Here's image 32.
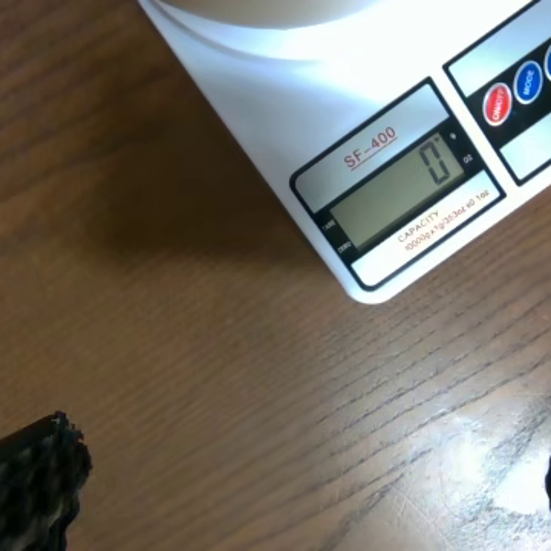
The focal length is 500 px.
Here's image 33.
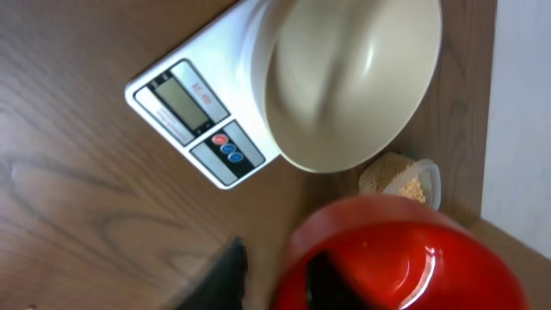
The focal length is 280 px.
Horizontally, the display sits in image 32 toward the right.
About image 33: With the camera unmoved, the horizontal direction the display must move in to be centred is right.
